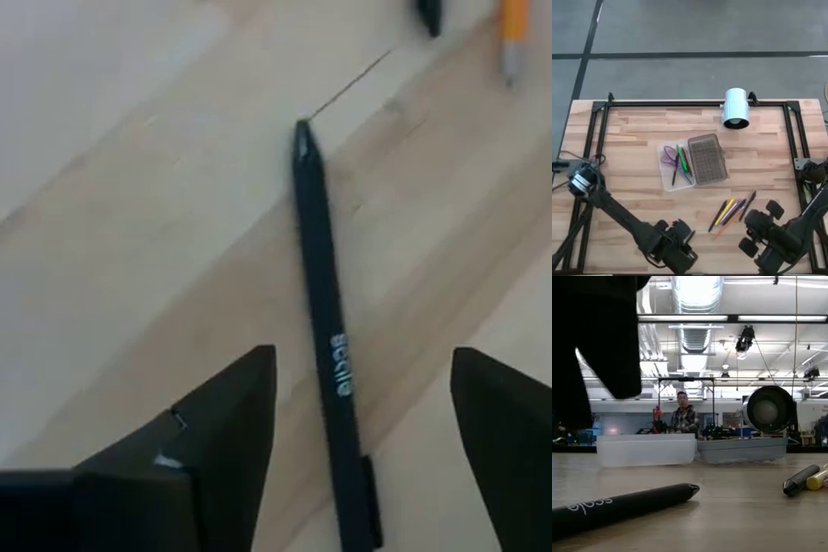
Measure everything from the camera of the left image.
The Euclidean distance from the gripper fingertips to the lone black pen at column 328, row 338 is 33 millimeters.
